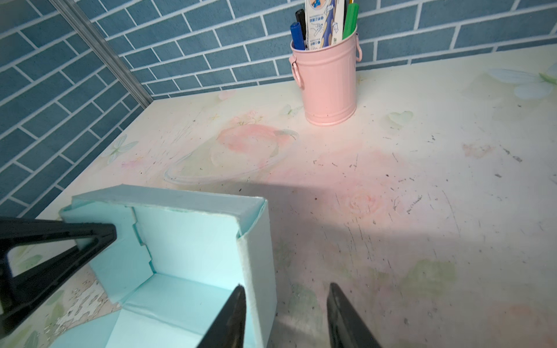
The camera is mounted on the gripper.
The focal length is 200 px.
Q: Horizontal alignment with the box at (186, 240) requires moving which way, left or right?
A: Pretty sure it's left.
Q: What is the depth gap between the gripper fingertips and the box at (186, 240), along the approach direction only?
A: I'd say 85 millimetres.
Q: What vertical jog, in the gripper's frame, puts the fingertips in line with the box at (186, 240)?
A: It's 45 millimetres down in the gripper's frame.
